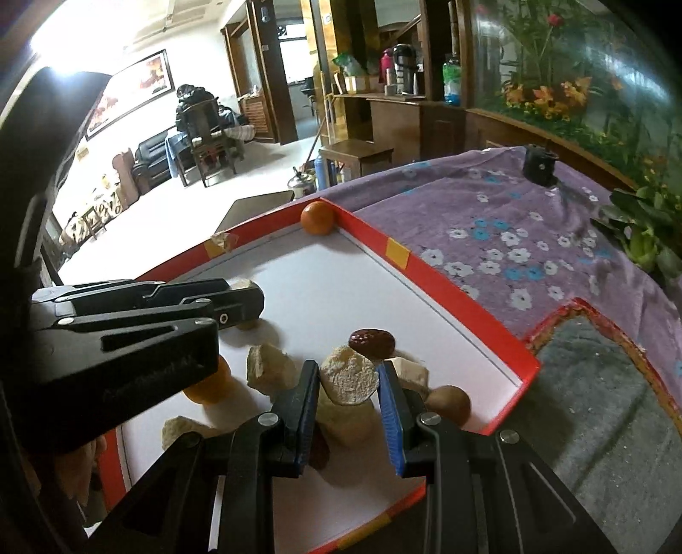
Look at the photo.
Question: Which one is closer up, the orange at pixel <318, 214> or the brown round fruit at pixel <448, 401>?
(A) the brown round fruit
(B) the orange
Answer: (A)

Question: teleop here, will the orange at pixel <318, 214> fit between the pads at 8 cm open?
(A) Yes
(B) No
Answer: (A)

